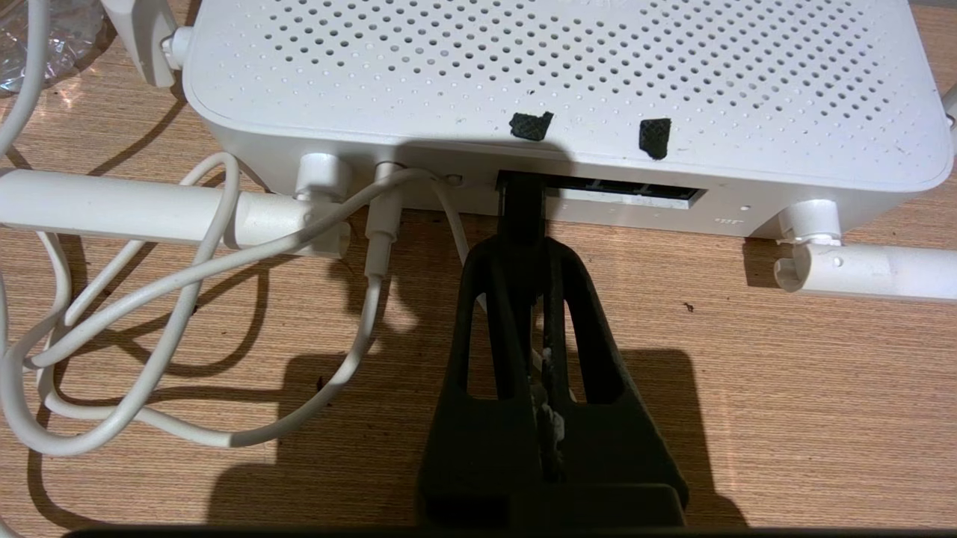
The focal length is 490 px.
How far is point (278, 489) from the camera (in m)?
0.118
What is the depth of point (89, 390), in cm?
12.2
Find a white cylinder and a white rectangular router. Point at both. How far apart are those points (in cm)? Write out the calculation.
White cylinder: at (852, 270), depth ≈ 12.1 cm
White rectangular router: at (370, 81), depth ≈ 11.7 cm
Offset across the image ≈ 12.9 cm
Depth offset = 12.1 - 11.7 = 0.4 cm
Total distance = √(offset across the image² + depth offset²) = √(12.9² + 0.4²) = 12.9 cm
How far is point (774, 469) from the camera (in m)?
0.130
